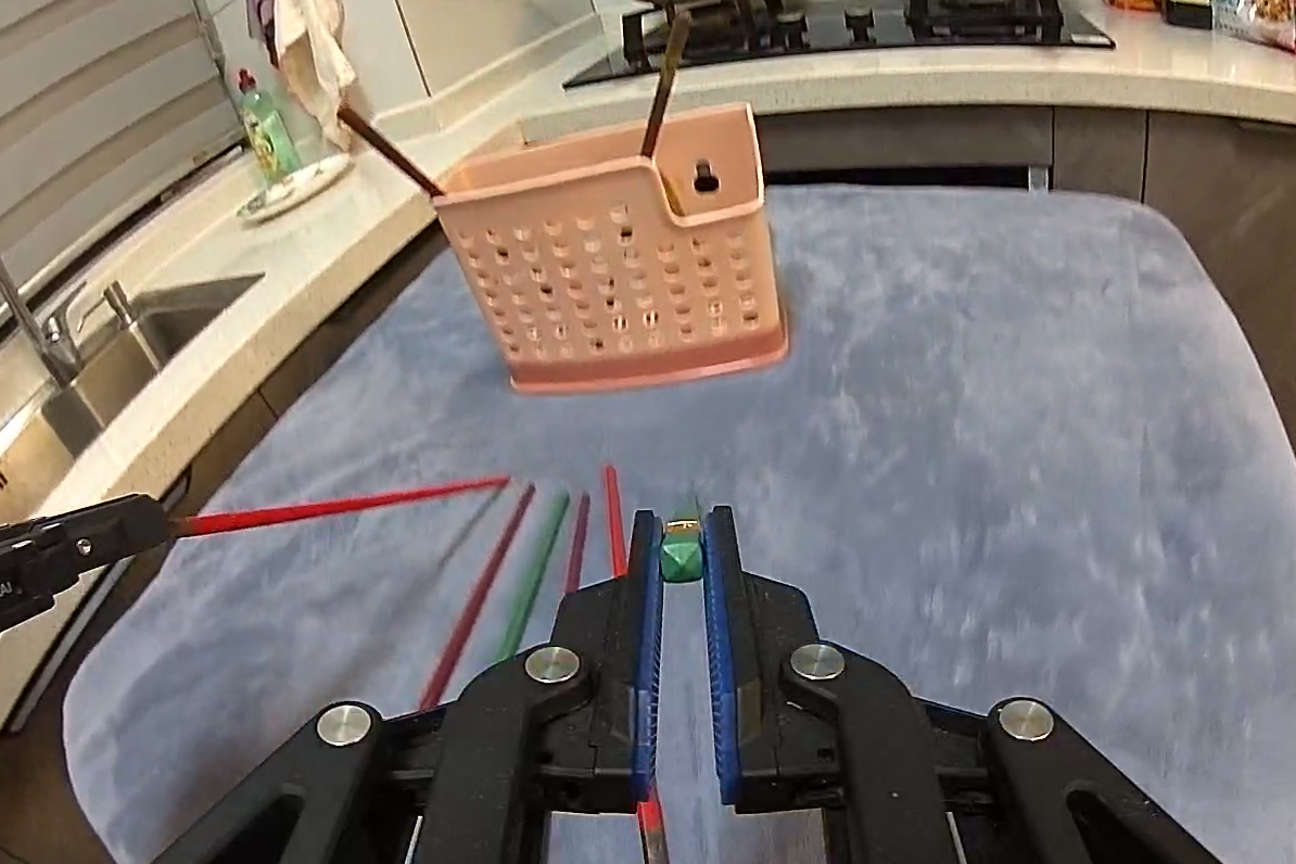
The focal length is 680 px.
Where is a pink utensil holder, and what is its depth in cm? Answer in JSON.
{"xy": [599, 281], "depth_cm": 38.0}
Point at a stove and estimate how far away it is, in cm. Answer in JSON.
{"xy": [954, 12], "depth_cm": 81.5}
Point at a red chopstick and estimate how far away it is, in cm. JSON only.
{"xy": [653, 835], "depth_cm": 20.7}
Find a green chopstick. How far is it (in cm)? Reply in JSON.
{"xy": [550, 526], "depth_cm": 34.3}
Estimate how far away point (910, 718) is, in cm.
6.7
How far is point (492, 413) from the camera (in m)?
0.432
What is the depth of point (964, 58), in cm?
66.7
